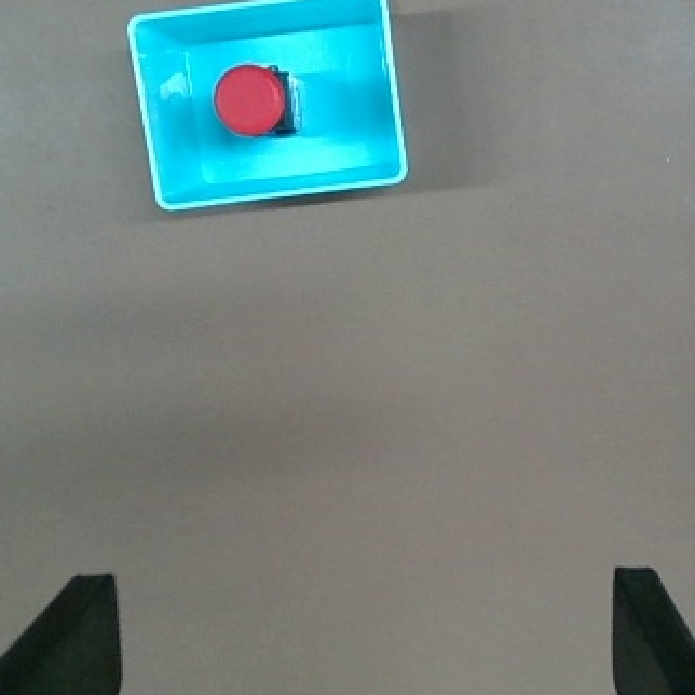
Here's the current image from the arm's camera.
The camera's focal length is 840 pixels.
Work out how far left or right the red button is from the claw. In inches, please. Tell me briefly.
Around 3.3 inches left.
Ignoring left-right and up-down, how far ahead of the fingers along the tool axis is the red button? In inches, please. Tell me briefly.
About 11.9 inches.
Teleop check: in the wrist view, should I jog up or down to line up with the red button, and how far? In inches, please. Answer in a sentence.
Move 5.3 inches up.
